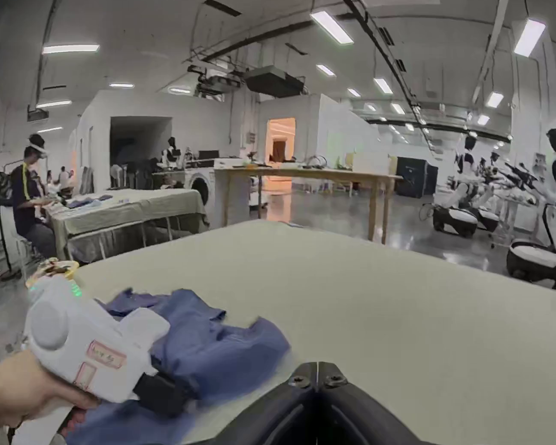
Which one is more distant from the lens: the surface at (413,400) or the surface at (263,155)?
surface at (263,155)
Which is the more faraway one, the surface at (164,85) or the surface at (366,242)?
surface at (164,85)
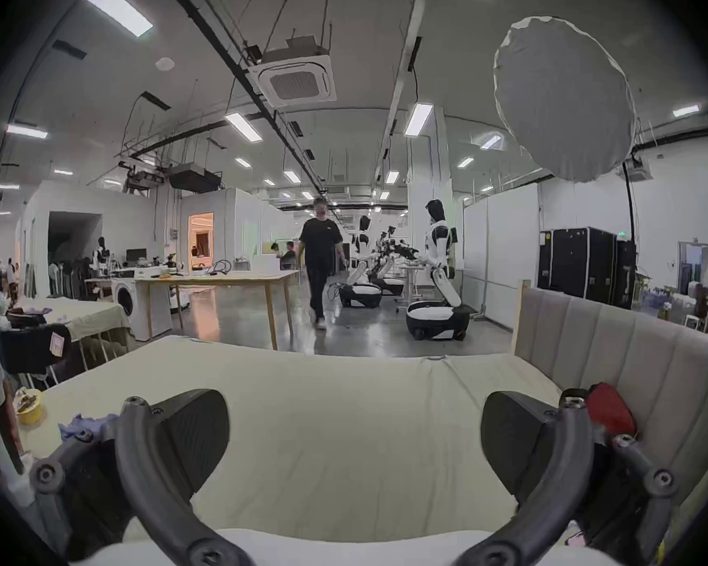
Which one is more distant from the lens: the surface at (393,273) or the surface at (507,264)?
surface at (393,273)
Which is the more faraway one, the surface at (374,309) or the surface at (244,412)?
surface at (374,309)
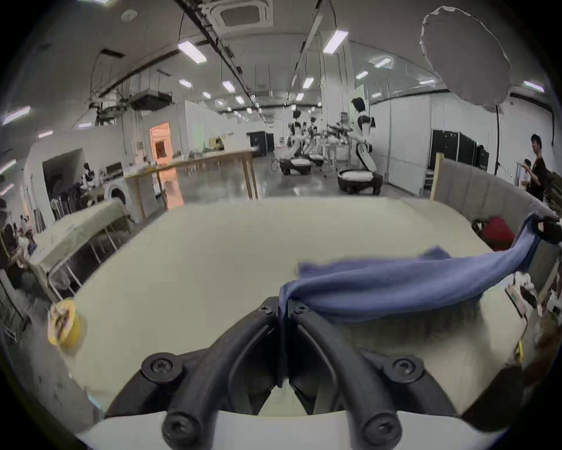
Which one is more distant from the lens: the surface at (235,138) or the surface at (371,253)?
surface at (235,138)
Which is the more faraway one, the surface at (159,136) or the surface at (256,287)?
surface at (159,136)
